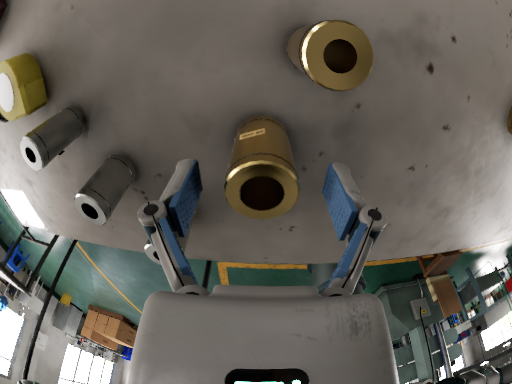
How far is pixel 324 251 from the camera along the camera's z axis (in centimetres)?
27.9

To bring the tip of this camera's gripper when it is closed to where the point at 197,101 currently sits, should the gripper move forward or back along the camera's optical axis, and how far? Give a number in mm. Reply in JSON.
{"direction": "forward", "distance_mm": 21}

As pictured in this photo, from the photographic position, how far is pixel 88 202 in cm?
14.2

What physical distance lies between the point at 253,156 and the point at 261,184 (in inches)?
1.57

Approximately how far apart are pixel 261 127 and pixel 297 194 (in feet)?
0.177

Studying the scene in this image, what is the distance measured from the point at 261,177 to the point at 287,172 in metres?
0.047

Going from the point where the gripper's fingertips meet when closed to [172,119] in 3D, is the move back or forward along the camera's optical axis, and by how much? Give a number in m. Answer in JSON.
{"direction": "forward", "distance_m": 0.030}

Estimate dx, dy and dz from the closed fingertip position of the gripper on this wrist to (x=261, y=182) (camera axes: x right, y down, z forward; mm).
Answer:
(-1, 0, 19)

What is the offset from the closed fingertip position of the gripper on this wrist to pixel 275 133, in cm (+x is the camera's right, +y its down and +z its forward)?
(0.9, -3.2, 0.6)

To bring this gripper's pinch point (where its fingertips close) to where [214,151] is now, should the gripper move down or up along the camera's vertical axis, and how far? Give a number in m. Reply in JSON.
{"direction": "up", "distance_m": 0.028}

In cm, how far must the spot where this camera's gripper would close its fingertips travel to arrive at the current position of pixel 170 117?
9.8

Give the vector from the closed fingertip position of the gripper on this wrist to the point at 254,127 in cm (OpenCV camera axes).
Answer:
(-0.6, -3.8, 1.1)

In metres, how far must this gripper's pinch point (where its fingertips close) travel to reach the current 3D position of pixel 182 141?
0.089

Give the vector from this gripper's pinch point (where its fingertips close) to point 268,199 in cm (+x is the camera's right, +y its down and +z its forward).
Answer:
(0.3, 1.2, 0.3)

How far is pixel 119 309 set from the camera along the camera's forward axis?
3213 millimetres

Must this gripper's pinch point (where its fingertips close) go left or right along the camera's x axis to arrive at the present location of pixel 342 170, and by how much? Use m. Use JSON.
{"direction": "right", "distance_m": 0.047}

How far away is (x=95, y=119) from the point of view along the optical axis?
6.35 inches

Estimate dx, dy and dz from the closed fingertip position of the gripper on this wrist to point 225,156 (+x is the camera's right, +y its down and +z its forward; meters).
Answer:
(-0.031, -0.024, 0.053)

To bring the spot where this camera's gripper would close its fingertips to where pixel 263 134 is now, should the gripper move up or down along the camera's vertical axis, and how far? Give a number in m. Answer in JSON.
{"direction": "up", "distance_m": 0.030}

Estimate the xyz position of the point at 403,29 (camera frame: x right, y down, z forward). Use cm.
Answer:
(11.4, -12.5, 10.7)
